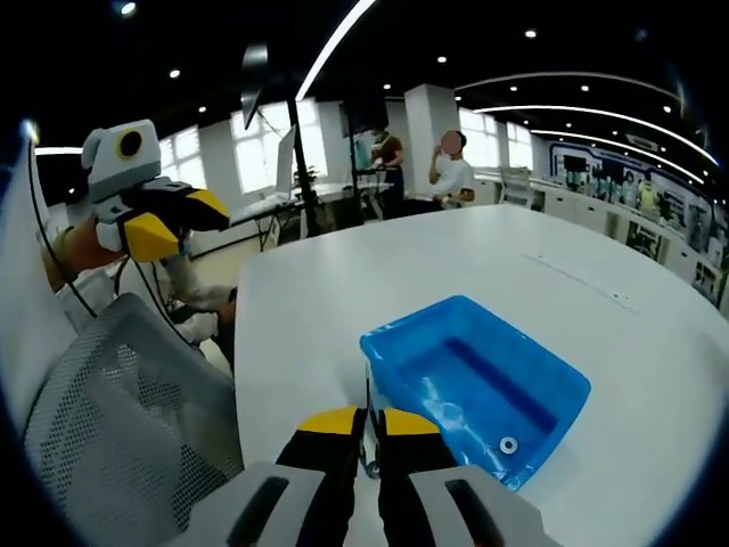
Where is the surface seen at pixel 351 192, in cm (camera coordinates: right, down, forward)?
(-15.1, -91.5, 204.4)

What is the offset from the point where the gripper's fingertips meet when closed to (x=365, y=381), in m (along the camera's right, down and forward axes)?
(-0.007, 0.025, 0.100)

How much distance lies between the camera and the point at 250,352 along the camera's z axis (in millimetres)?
274

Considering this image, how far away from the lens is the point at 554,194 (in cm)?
185.4

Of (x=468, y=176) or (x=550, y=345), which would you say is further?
(x=468, y=176)

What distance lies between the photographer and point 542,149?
4.99 meters

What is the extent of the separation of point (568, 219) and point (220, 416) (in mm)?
2889

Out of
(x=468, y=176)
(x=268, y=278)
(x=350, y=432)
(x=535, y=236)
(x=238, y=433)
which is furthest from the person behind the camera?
(x=468, y=176)

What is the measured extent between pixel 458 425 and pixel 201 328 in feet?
2.59

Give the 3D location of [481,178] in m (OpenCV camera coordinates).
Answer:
(1.527, -1.549, 2.726)

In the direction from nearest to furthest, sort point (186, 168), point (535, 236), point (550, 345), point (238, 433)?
point (238, 433)
point (550, 345)
point (535, 236)
point (186, 168)

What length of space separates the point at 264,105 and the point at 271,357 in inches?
189.58

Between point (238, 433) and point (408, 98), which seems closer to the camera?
point (238, 433)

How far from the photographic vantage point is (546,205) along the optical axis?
2003 millimetres

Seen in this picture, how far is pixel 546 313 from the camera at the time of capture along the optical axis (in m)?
0.27

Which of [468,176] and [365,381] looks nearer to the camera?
[365,381]

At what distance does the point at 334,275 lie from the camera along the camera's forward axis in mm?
445

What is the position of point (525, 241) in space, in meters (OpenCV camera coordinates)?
(0.413, -0.137, 0.524)

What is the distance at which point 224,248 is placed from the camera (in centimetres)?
386.3

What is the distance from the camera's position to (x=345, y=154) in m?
4.07

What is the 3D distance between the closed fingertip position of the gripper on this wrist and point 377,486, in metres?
0.08

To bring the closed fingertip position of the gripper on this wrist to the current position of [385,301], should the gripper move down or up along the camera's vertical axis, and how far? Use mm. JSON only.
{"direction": "up", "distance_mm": 50}

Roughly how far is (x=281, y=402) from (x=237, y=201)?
4551 millimetres

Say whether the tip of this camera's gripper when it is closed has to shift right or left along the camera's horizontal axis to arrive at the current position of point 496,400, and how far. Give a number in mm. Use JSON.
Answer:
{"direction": "right", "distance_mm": 110}

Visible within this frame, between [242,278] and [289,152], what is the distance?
17.79 inches

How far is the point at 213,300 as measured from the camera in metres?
0.84

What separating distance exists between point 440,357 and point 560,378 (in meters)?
0.13
